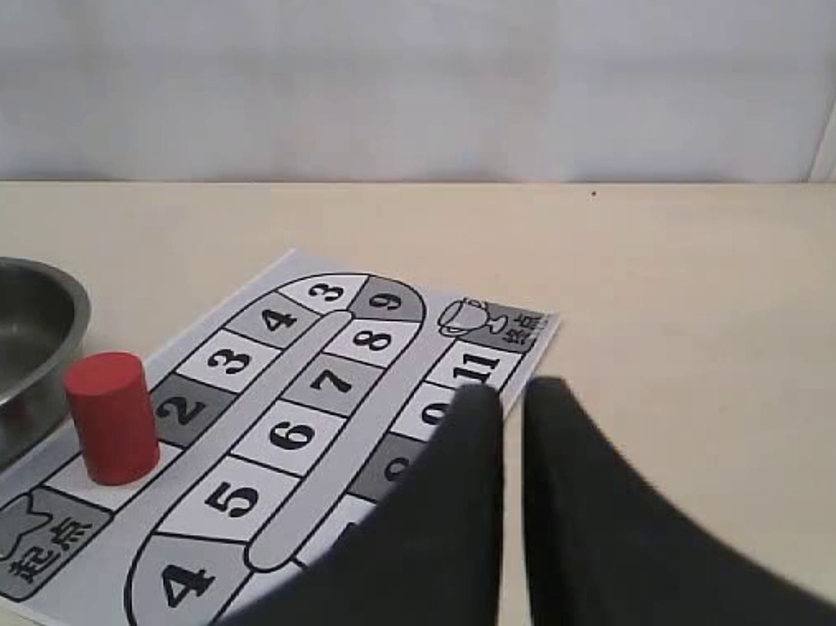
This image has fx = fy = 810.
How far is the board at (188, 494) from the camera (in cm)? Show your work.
Actual size ≈ 29.1 cm
Edges: (30, 617), (446, 295)
Size in the image = √((446 − 30)² + (617 − 295)²) = 526 px
Distance from the camera = focal length × actual size ÷ size in the image = 810 × 29.1 ÷ 526 = 44.8 cm
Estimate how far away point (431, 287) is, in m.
0.558
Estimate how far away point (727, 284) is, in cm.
57.0
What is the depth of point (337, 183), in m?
0.703
